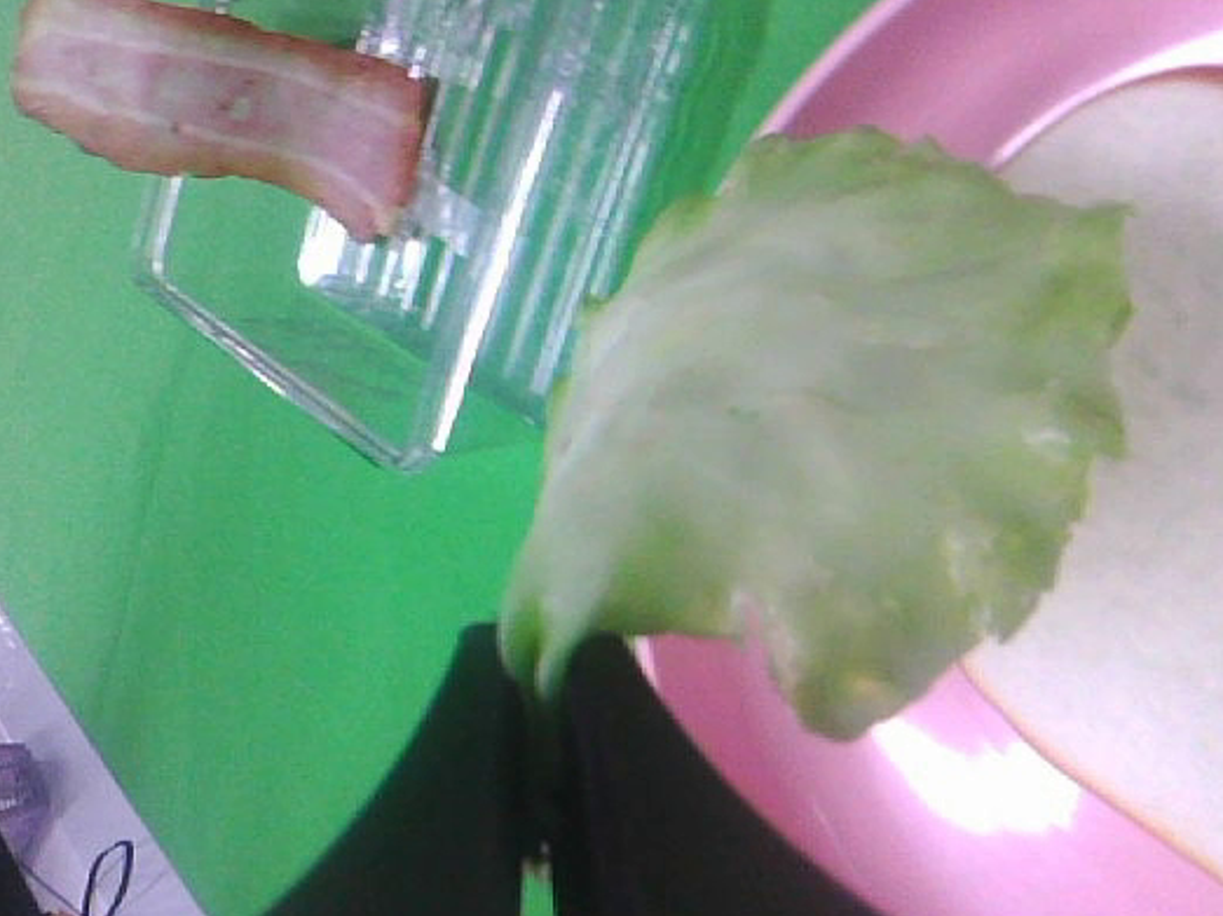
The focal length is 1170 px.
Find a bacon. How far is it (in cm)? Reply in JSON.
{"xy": [165, 90], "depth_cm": 30.7}
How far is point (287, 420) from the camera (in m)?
0.366
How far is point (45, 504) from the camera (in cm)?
48.7
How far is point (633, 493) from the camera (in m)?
0.114
